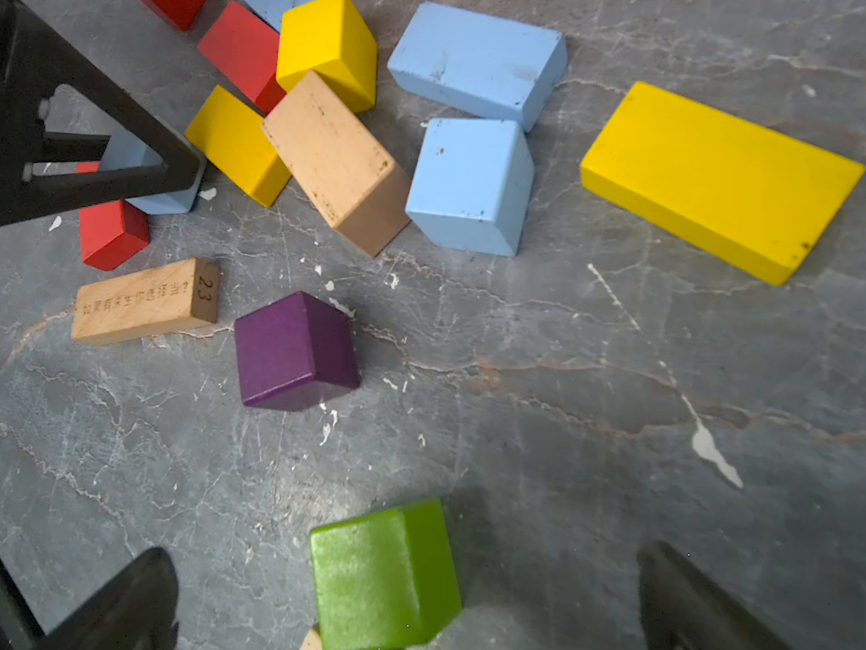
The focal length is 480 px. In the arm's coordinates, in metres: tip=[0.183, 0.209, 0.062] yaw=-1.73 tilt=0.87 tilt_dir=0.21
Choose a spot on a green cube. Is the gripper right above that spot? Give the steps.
Green cube: pixel (384, 577)
Where the gripper would land: (480, 534)
Error right in the image: about -0.018 m
Error up in the image: about -0.007 m
Image right, in the arm's axes = (cos(yaw), sin(yaw)) = (cos(-1.73), sin(-1.73)) = (-0.159, -0.987)
Image up, in the arm's axes = (-sin(yaw), cos(yaw)) = (0.987, -0.159)
Move = error right * image right + error up * image up = -0.018 * (-0.159, -0.987) + (-0.007) * (0.987, -0.159) = (-0.004, 0.019) m
Target = tip + move = (0.183, 0.209) + (-0.004, 0.019) = (0.179, 0.228) m
Distance to move = sqrt((-0.004)^2 + 0.019^2) = 0.019 m
Lined up (within 0.02 m)? 0.019 < 0.02, so yes
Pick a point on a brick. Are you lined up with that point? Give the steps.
Brick: pixel (476, 64)
Where the gripper would land: (480, 534)
Error right in the image: about 0.011 m
Error up in the image: about 0.142 m
Image right, in the arm's axes = (cos(yaw), sin(yaw)) = (cos(-1.73), sin(-1.73)) = (-0.159, -0.987)
Image up, in the arm's axes = (-sin(yaw), cos(yaw)) = (0.987, -0.159)
Move = error right * image right + error up * image up = 0.011 * (-0.159, -0.987) + 0.142 * (0.987, -0.159) = (0.138, -0.033) m
Target = tip + move = (0.183, 0.209) + (0.138, -0.033) = (0.321, 0.176) m
Distance to move = sqrt(0.138^2 + (-0.033)^2) = 0.142 m
Lined up (within 0.02 m)? 0.142 >= 0.02, so no
